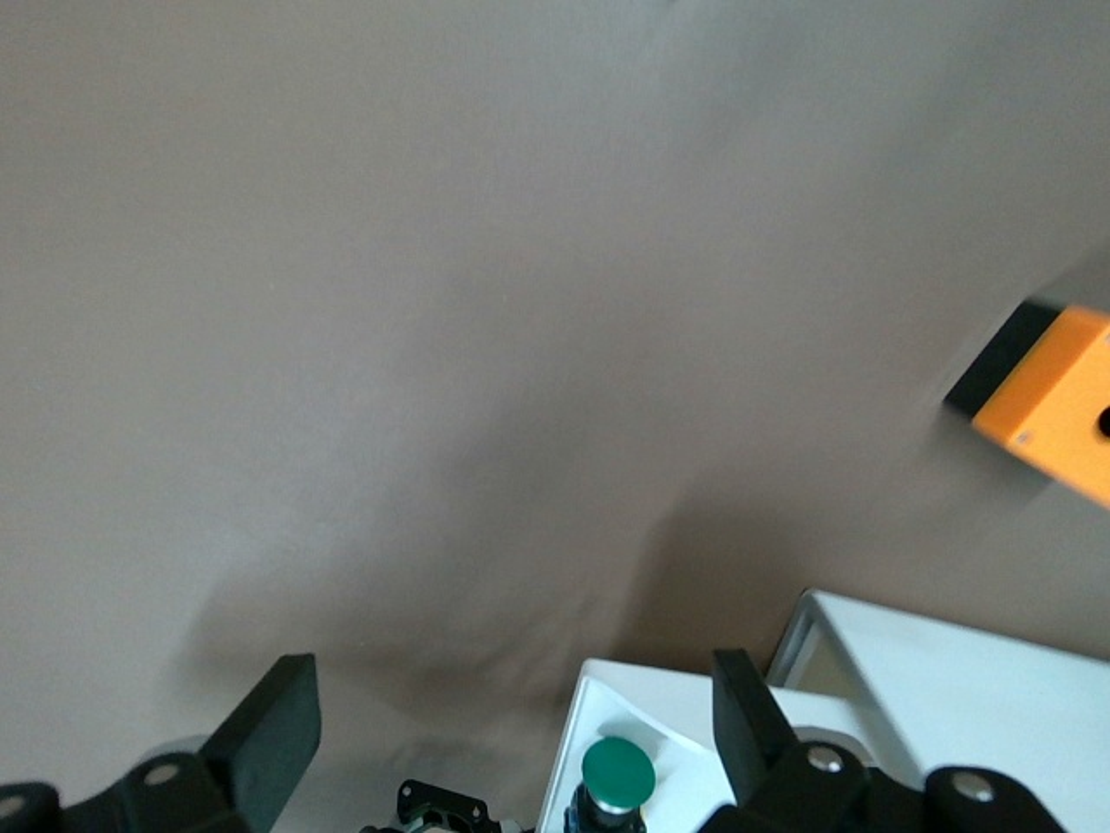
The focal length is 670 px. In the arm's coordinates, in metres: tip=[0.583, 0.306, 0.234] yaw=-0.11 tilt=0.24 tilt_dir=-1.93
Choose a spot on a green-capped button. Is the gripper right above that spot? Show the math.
Green-capped button: at (626, 788)
Where the gripper would land: (560, 381)
Error right in the picture ≈ 0.039 m
Error up in the picture ≈ -0.209 m
Picture right, in the arm's axes = (cos(yaw), sin(yaw)) = (cos(-0.11), sin(-0.11)) = (0.994, -0.110)
Picture up, in the arm's axes = (-sin(yaw), cos(yaw)) = (0.110, 0.994)
Move = error right · picture right + error up · picture up = 0.039 · (0.994, -0.110) + (-0.209) · (0.110, 0.994) = (0.016, -0.212) m
New position = tip + move = (0.583, 0.306) + (0.016, -0.212) = (0.599, 0.094) m
Length of the move = √(0.016² + (-0.212)²) = 0.213 m
Lined up (within 0.02 m)? 0.213 ≥ 0.02, so no
